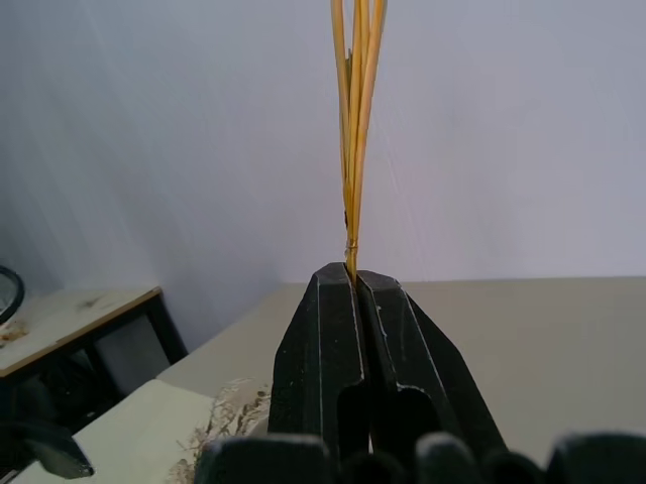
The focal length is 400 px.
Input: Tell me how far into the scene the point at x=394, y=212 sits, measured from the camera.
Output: 29.0 in.
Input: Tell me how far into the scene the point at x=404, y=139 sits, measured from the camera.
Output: 26.2 in.
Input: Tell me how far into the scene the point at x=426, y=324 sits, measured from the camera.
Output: 2.8 in.
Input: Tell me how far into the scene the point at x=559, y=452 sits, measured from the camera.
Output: 1.9 in.
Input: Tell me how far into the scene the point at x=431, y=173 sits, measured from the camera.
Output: 26.1 in.
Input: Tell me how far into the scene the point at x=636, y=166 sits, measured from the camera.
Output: 19.8 in.
